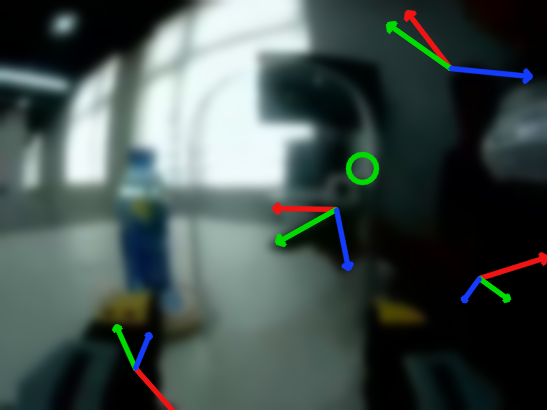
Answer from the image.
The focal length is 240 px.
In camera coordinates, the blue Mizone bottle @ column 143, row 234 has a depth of 255mm.
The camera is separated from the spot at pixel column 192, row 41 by 1710mm.
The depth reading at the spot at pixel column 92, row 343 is 57mm.
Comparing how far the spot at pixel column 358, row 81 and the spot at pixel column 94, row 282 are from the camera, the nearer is the spot at pixel column 94, row 282.
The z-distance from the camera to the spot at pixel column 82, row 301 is 281mm.
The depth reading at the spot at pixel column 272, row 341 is 252mm.
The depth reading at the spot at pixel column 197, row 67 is 1705mm.
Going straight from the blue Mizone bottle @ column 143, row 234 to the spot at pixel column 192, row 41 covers 2169mm.
